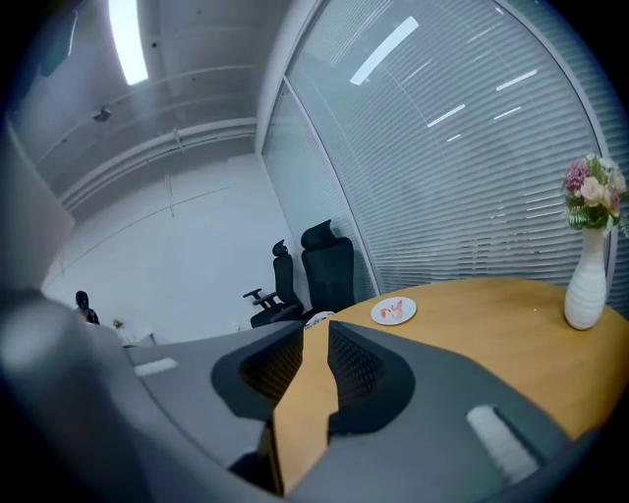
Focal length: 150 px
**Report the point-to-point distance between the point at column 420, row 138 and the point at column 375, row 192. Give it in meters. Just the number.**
0.311

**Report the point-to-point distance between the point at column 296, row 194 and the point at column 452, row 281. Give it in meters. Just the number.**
1.301

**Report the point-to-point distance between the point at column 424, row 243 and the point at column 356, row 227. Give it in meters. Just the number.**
0.387

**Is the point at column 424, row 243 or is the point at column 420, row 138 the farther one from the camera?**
point at column 424, row 243

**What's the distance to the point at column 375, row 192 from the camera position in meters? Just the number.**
0.665

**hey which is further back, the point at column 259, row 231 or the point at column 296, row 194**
point at column 259, row 231

